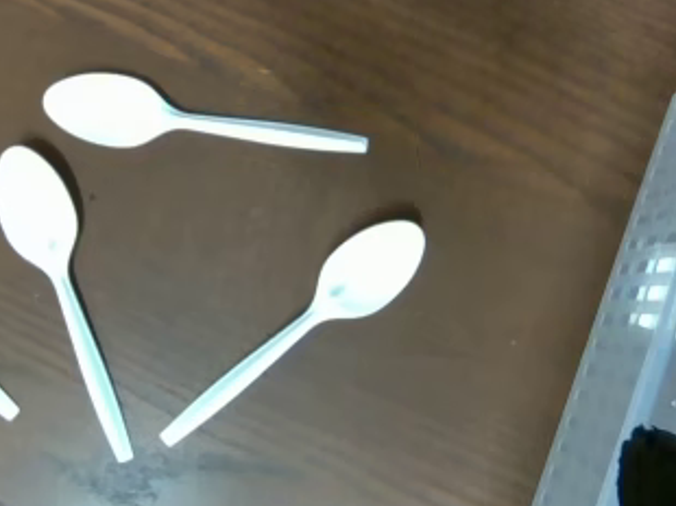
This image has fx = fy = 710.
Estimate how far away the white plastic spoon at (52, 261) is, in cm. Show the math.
Real size ≈ 17.0 cm
Endpoints: (14, 146), (119, 460)
Size in pixels = √((119 - 14)² + (460 - 146)²) = 331 px
Distance = focal length × real size / size in pixels = 710 × 17.0 / 331 = 36.5 cm
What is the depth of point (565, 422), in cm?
35.9
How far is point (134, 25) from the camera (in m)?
0.383
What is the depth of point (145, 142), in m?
0.372
